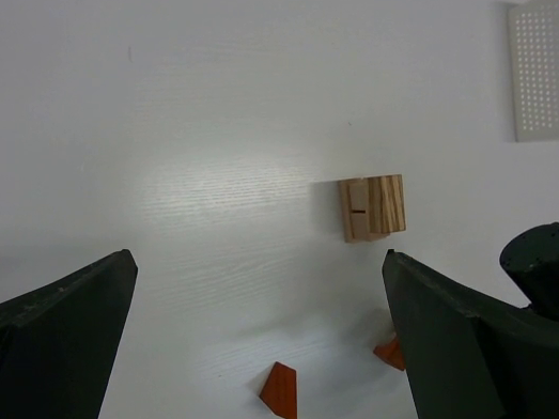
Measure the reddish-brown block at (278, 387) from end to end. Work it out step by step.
True size: about 5.3 cm
Edges: (278, 362), (278, 415)
Apparent size = 415 - 362 = 53 px
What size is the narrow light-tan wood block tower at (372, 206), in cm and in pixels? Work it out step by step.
True size: about 6.8 cm
Edges: (370, 178), (376, 238)
Apparent size = sqrt((376 - 370)^2 + (238 - 178)^2) = 60 px
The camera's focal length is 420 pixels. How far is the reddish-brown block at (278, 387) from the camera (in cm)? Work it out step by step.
Depth = focal length * true size / apparent size = 420 * 5.3 / 53 = 42.0 cm
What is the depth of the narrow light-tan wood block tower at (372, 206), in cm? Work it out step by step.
Depth = focal length * true size / apparent size = 420 * 6.8 / 60 = 47.6 cm
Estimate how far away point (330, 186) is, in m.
0.488
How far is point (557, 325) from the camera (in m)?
0.080
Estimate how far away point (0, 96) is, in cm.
34.8
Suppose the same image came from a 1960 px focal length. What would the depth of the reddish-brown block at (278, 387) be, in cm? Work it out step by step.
Depth = focal length * true size / apparent size = 1960 * 5.3 / 53 = 196.0 cm
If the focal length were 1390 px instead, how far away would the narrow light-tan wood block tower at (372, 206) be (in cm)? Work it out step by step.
Depth = focal length * true size / apparent size = 1390 * 6.8 / 60 = 157.5 cm
